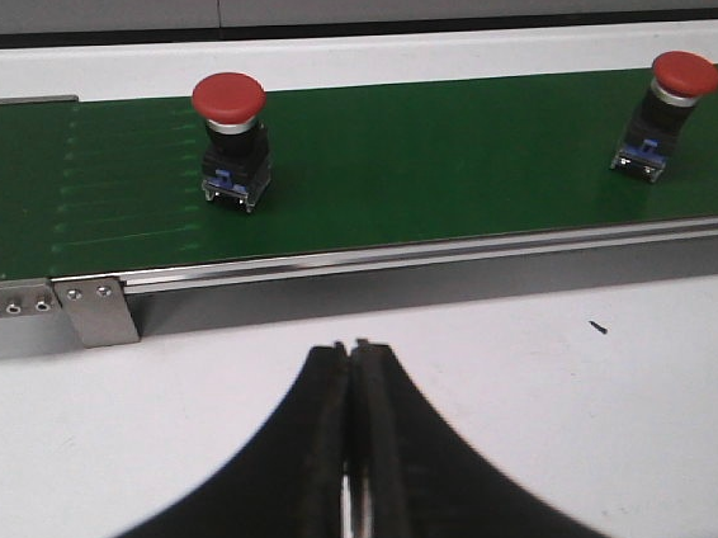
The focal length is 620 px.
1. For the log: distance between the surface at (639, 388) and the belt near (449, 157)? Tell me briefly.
roughly 18.7cm
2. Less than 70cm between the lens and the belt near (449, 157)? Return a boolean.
True
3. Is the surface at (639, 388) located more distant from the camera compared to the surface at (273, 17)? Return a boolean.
False
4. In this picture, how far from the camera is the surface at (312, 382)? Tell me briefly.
The camera is 10.5cm from the surface at (312, 382).
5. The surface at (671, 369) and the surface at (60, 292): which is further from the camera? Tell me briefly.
Looks like the surface at (671, 369).
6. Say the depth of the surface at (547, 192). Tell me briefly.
Around 39.5cm.
